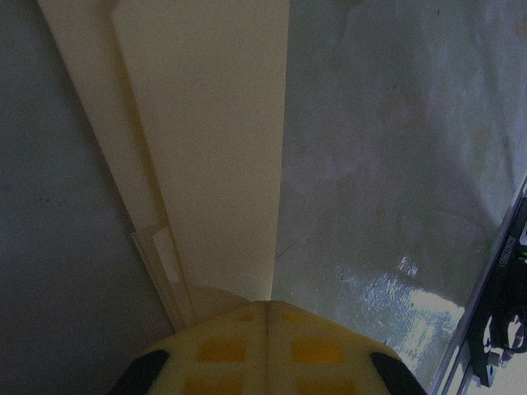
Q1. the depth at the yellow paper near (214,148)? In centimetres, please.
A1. 7.7 centimeters

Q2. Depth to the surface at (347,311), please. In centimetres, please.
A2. 13.0 centimeters

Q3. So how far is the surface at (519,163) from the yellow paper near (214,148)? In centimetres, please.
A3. 36.9 centimeters

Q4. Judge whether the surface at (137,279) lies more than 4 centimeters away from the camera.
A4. yes

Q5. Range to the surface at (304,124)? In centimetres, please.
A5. 10.4 centimeters

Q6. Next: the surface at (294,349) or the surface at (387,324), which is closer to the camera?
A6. the surface at (294,349)

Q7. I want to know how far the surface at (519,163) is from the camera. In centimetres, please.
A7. 32.5 centimeters

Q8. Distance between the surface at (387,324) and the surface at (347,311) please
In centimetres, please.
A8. 3.7 centimeters

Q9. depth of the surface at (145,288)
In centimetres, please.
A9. 7.2 centimeters

